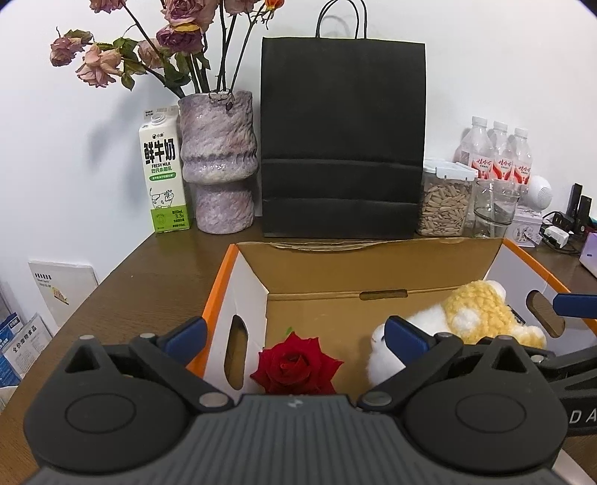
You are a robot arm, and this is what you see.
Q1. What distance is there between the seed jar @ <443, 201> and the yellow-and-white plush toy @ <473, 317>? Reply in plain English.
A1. Just about 32.4 centimeters.

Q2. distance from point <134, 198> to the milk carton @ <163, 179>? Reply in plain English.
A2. About 19.1 centimeters apart.

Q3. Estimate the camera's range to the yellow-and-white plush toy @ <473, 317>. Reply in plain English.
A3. Estimated at 15.3 centimeters.

